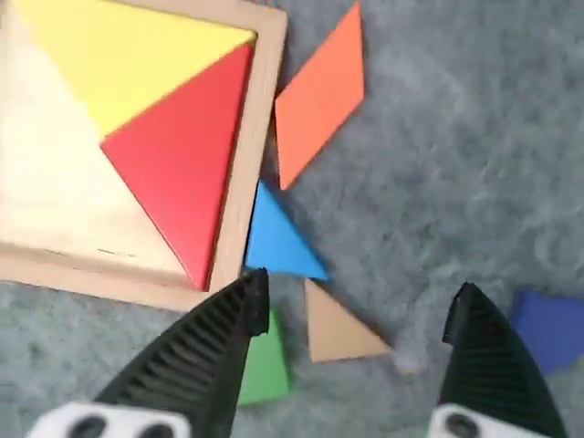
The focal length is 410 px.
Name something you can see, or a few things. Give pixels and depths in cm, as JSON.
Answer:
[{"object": "blue triangle", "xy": [275, 241], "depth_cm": 16.4}, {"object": "tan triangle", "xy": [337, 329], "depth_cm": 17.1}, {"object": "orange parallelogram", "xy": [319, 91], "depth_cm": 16.0}]

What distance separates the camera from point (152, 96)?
0.157 metres

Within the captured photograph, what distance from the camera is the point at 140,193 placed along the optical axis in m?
0.159

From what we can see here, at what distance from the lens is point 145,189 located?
0.522 ft

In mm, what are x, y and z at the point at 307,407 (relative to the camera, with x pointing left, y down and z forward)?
(-3, 81, 177)

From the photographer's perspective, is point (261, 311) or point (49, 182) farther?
point (49, 182)

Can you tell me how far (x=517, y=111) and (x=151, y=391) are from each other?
0.169m

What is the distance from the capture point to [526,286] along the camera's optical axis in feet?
0.580

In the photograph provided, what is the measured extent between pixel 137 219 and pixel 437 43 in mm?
142

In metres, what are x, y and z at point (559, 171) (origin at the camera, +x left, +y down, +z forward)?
(-0.109, -0.020, 0.173)

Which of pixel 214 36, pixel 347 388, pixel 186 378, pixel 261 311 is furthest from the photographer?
pixel 347 388

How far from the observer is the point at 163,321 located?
6.87 inches

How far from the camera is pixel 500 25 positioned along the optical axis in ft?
0.553

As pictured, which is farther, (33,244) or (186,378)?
(33,244)

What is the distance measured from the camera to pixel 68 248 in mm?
166

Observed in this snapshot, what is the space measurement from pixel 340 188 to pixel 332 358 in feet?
0.233

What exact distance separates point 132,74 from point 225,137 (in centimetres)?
4.2

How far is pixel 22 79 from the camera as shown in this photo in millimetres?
165
